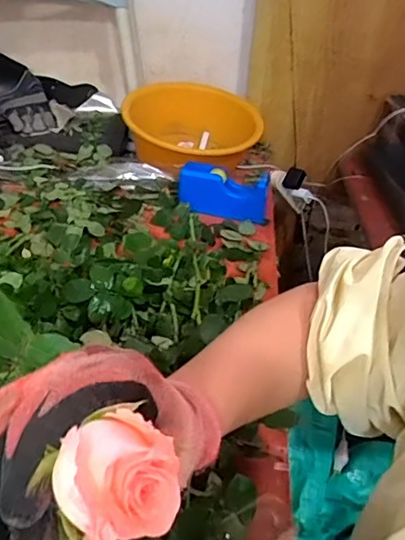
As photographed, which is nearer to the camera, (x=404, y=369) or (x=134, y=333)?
(x=404, y=369)

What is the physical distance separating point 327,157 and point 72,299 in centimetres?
113.3

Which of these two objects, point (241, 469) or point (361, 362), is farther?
point (241, 469)

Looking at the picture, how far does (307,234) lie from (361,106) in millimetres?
459

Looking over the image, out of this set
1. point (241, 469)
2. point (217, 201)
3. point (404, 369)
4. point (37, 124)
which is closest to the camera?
point (404, 369)

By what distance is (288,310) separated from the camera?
16.45 inches

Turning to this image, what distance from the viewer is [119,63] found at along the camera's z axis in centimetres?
158.2

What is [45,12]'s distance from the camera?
1468 millimetres

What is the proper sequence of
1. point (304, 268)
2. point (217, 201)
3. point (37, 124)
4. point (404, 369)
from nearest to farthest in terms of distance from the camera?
point (404, 369), point (217, 201), point (37, 124), point (304, 268)

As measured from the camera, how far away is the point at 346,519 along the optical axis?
1.48 metres

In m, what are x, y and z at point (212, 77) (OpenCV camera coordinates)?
(0.035, -0.646, 1.689)

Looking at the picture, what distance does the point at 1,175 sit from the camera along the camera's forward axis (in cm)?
127.8

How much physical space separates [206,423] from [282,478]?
430mm

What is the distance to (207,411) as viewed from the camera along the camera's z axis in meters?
0.29

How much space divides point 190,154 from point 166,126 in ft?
1.17

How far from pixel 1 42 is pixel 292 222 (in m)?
1.12

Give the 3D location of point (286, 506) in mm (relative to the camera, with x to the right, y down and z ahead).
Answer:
(99, 280, 638)

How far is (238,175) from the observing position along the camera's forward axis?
4.640ft

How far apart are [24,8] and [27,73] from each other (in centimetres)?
18.8

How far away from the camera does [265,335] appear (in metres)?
0.39

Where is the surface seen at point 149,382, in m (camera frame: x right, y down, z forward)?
(-0.024, 0.050, 0.235)

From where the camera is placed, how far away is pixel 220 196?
1.20 m

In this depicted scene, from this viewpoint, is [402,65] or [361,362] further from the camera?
[402,65]
